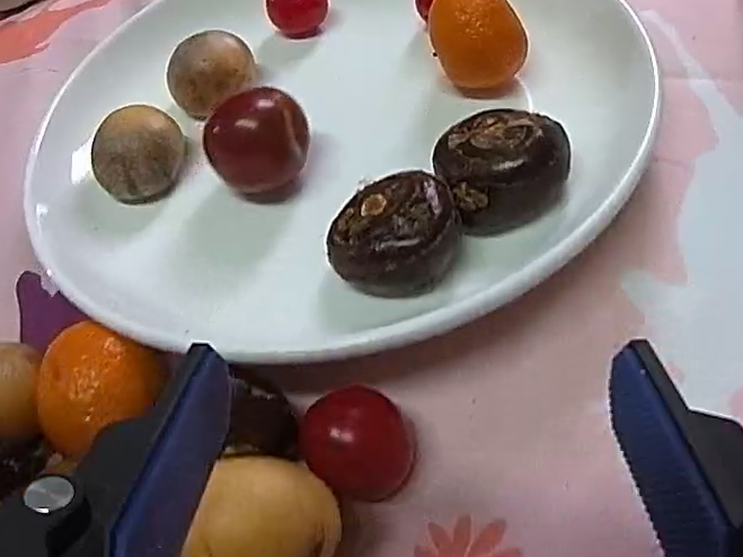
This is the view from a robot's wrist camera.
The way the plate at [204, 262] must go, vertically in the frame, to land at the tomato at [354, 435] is down.
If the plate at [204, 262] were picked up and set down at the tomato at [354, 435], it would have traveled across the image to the right.
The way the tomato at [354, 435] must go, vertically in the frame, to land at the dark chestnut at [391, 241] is up.
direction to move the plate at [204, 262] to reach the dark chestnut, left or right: right
